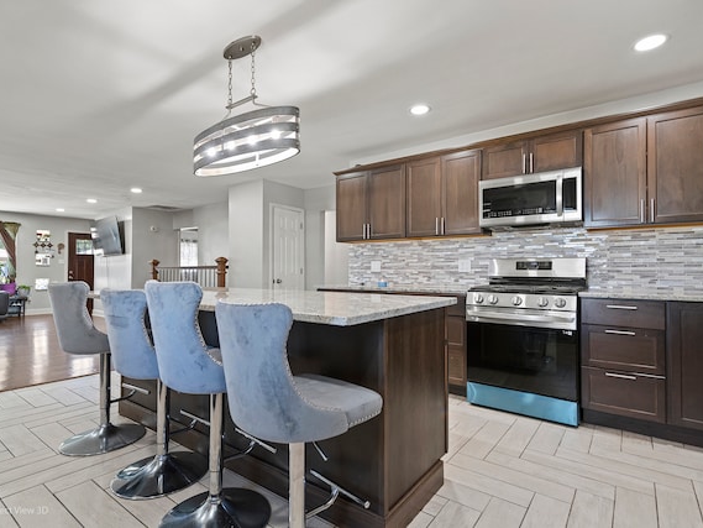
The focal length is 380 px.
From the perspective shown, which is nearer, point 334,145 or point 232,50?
point 232,50

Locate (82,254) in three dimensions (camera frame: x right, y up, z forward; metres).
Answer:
(-7.14, 0.27, 10.40)

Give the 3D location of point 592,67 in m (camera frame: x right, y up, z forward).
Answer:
(1.65, 1.35, 2.59)

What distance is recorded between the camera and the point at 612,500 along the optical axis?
6.07 feet

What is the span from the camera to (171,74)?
274 cm

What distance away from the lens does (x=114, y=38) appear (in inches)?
91.4

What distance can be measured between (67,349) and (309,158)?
3.24 m

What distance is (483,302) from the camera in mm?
3126

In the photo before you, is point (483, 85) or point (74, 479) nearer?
point (74, 479)

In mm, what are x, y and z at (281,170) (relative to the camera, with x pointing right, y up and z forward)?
(-962, 1294, 5315)

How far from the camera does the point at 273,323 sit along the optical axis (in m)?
1.20

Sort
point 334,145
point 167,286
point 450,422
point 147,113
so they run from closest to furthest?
point 167,286, point 450,422, point 147,113, point 334,145

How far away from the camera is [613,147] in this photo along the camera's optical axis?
9.45 ft

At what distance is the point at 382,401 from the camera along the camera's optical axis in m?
1.49

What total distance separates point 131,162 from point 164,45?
3.13m

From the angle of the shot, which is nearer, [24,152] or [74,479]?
[74,479]

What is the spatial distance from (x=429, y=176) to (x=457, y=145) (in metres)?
0.48

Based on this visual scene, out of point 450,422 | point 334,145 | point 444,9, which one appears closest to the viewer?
point 444,9

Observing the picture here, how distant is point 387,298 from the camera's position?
2.10 meters

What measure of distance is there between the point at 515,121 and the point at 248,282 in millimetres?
4269

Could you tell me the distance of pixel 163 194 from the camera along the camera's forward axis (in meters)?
7.04

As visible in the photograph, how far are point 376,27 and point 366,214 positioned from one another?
2.27 meters

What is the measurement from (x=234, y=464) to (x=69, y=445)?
1148 mm
